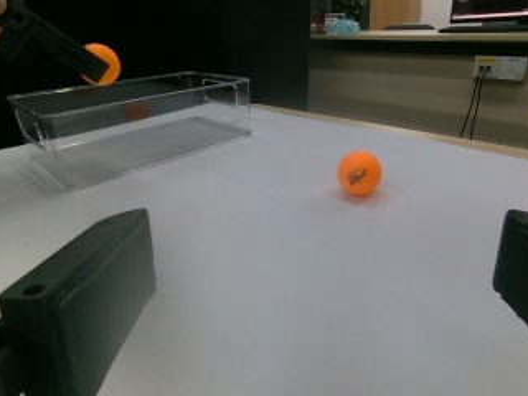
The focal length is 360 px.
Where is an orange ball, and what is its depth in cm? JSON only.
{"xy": [358, 170], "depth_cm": 31.2}
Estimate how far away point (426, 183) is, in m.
0.346
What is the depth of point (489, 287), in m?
0.215
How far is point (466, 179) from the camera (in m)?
0.352
